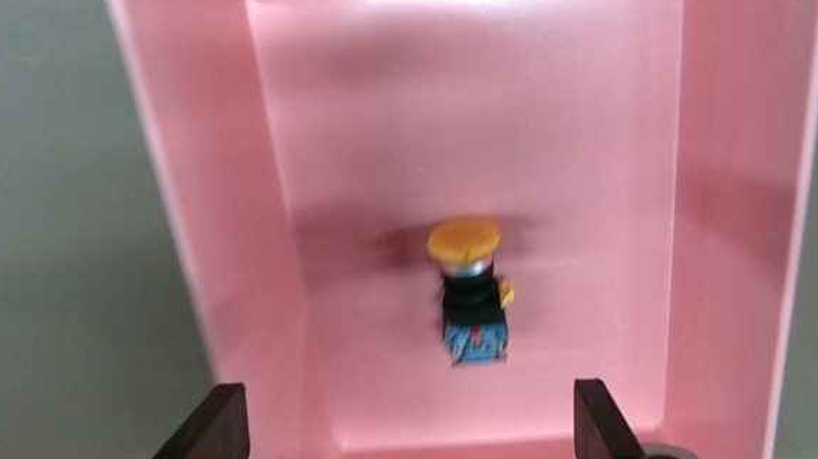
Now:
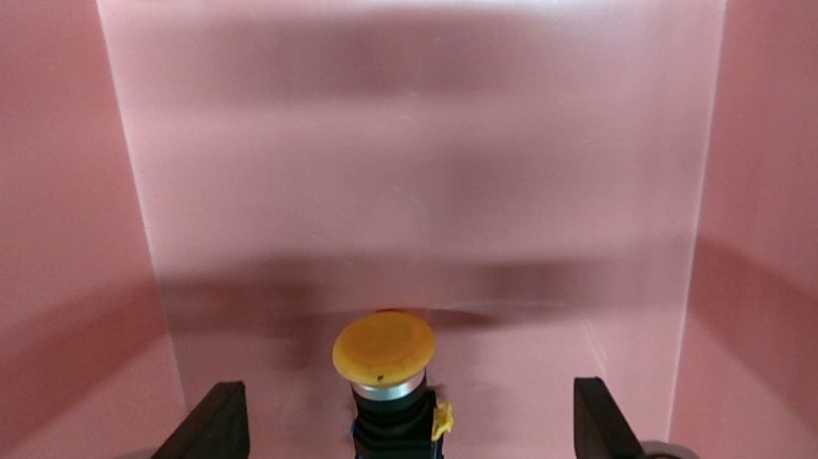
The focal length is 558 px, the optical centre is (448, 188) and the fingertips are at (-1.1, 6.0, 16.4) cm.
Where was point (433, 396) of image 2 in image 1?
[497, 280]
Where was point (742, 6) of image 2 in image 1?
out of view
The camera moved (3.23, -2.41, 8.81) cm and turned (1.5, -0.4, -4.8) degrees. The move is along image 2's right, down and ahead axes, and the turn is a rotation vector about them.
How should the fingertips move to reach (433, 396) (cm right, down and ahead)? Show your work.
In image 1: (497, 280)
Lens distortion: small
Without the rotation = (497, 280) rotated by (-1.5, 0.4, 4.8) degrees = (493, 299)
Disparity in y = 299 - 396 = -97 px
Pixels from centre = 299 - 188 = 111 px
Depth = (focal length * move down - pixels from centre * move ahead) / disparity = (558 * (-2.41) - 111 * 8.81) / (-97) = (-1344.78 - 977.91) / (-97) = -2322.69 / (-97) = 23.9 cm
Right of the camera = (x - centre x) * depth / focal length = (433 - 448) * 23.9 / 558 = -0.6 cm
Down from the camera = (y - centre y) * depth / focal length = (396 - 188) * 23.9 / 558 = 8.9 cm
Offset = (right, down, depth) - fingertips = (-0.6, 8.9, 23.9) - (-1.1, 6.0, 16.4) = (0.5, 2.9, 7.5) cm
Would closing now pinch that exact spot? no
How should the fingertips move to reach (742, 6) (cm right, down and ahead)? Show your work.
In image 1: out of view, so can't triangulate
Depth ≈ 18.1 cm
Right of the camera ≈ 9.7 cm
Down from the camera ≈ -6.0 cm
Offset = (right, down, depth) - fingertips = (9.7, -6.0, 18.1) - (-1.1, 6.0, 16.4) = (10.8, -12.0, 1.7) cm
Would closing now pinch that exact spot? no
